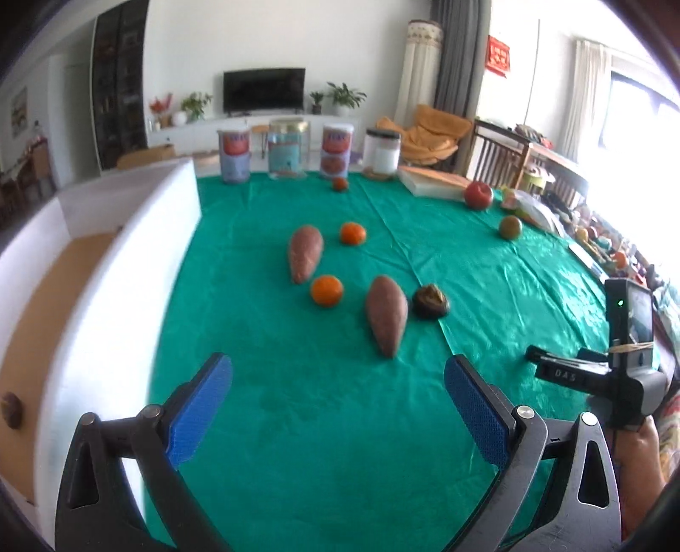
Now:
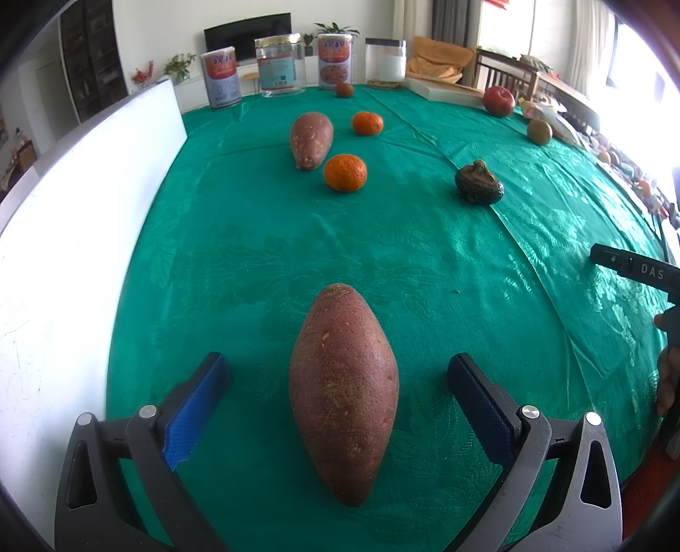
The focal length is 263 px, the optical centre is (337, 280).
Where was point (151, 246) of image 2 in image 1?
[177, 325]
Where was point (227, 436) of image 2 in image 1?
[235, 465]
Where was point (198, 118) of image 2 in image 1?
[211, 192]
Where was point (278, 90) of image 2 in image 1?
[283, 174]
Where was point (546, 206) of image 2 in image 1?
[493, 311]
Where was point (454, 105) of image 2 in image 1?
[437, 200]
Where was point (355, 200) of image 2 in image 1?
[332, 314]
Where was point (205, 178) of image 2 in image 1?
[218, 270]
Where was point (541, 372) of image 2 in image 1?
[448, 447]
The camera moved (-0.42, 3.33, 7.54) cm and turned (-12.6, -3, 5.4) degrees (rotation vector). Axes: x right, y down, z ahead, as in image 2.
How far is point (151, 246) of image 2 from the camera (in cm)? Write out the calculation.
Match in image 1: (177, 325)
Lens distortion: too large to triangulate
Depth ≈ 15.9 cm
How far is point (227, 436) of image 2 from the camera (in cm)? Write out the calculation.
Match in image 1: (235, 465)
Lens distortion: too large to triangulate
Depth ≈ 9.2 cm
